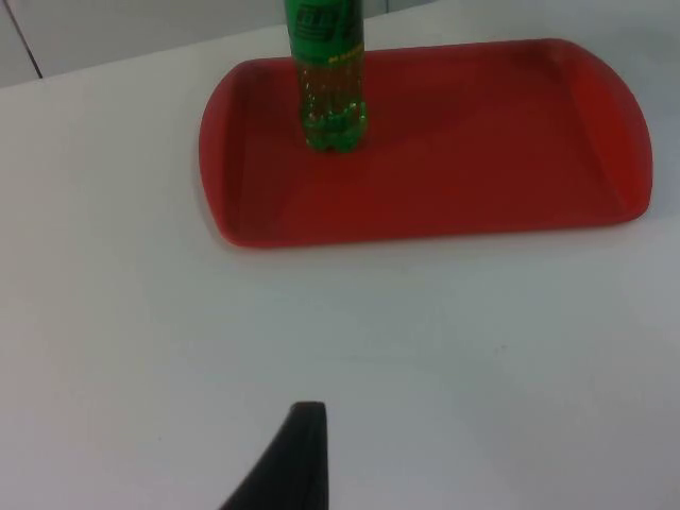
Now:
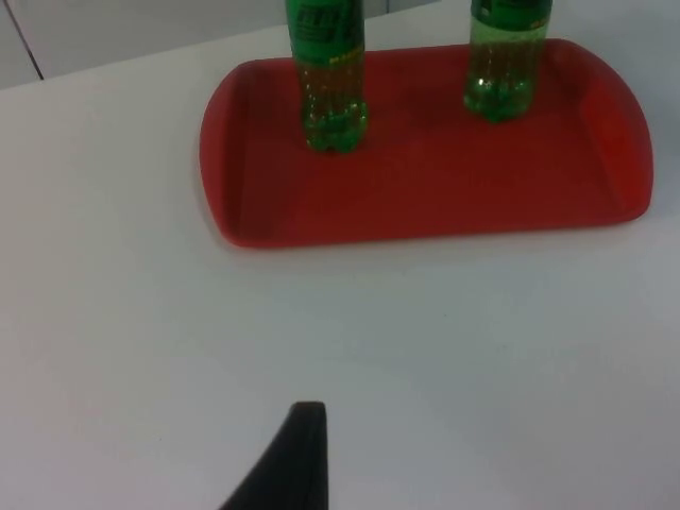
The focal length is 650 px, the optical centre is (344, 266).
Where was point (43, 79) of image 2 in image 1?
[41, 77]
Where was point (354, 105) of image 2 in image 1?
[353, 105]
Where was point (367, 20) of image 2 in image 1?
[366, 20]
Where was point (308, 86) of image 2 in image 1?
[308, 86]
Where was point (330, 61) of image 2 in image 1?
[330, 60]
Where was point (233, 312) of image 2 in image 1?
[232, 312]
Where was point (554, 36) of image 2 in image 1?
[552, 36]
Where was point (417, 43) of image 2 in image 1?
[416, 42]
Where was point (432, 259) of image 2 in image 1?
[432, 259]
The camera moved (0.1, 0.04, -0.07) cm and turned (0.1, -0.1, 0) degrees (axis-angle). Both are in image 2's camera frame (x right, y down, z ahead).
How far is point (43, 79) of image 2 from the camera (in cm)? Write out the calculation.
Match in image 1: (41, 77)
Lens distortion: small
With the camera's turn undone = (41, 77) rotated by (-0.1, 0.1, 0) degrees = (43, 78)
Shift in y = 78 - 79 = -1 px, too small to triangulate
Depth ~ 69.3 cm
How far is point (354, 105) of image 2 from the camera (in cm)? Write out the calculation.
Match in image 1: (353, 105)
Lens distortion: small
With the camera's turn undone = (353, 105) rotated by (-0.1, 0.1, 0) degrees = (354, 106)
Shift in y = 106 - 105 = 1 px, too small to triangulate
Depth ~ 56.5 cm
